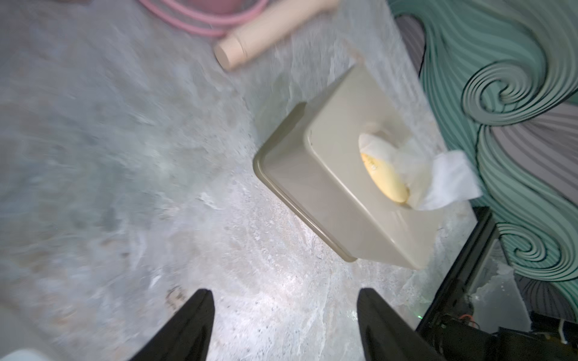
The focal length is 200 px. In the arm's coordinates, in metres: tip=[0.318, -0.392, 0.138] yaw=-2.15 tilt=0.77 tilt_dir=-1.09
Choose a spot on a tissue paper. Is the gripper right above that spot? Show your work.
Tissue paper: at (443, 178)
Spot straight below the gripper: (231, 257)
Gap right in the picture: about 0.148 m
Gap up in the picture: about 0.067 m
Picture right, in the arm's axes = (cos(yaw), sin(yaw)) = (cos(-2.15), sin(-2.15)) = (-0.547, -0.837)
Picture up, in the arm's axes = (-sin(yaw), cos(yaw)) = (0.837, -0.547)
Move = gap right * picture right + gap up * picture up = 0.148 * (-0.547, -0.837) + 0.067 * (0.837, -0.547) = (-0.025, -0.161) m
Target = tip + move = (0.318, -0.392) + (-0.025, -0.161) = (0.293, -0.553) m
Distance to move = sqrt((-0.025)^2 + (-0.161)^2) = 0.163 m
Lined up (within 0.02 m)? 0.163 >= 0.02, so no
